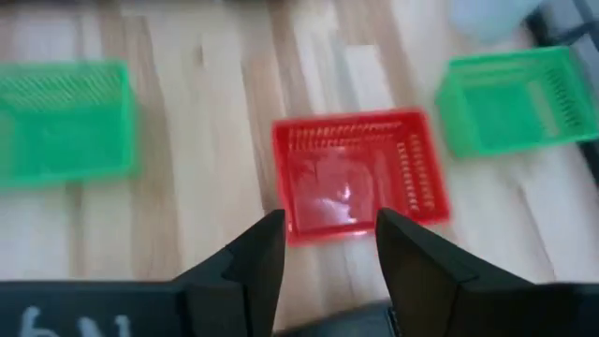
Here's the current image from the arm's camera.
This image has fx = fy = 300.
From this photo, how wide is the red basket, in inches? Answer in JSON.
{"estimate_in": 6.2}
